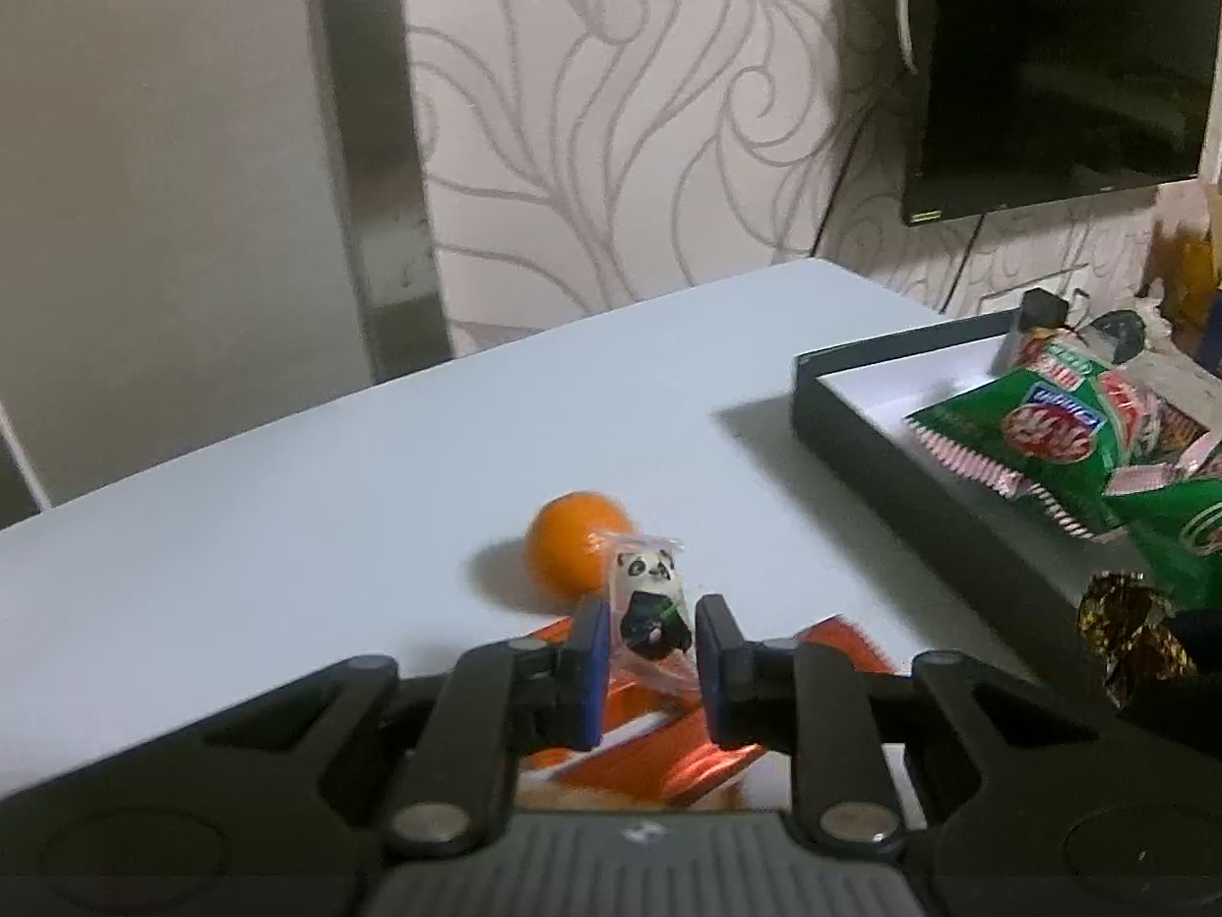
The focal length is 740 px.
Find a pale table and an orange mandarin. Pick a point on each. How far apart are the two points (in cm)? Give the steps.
Pale table: pixel (241, 538), depth ≈ 31.1 cm
Orange mandarin: pixel (572, 552), depth ≈ 25.6 cm
Gap across the image ≈ 16.8 cm
Depth gap = 31.1 - 25.6 = 5.5 cm
Distance = √(gap across the image² + depth gap²) = √(16.8² + 5.5²) = 17.7 cm
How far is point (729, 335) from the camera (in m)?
0.463
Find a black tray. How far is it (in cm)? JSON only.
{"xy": [883, 440], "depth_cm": 29.8}
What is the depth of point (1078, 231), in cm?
100.7
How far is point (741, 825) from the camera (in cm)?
6.2
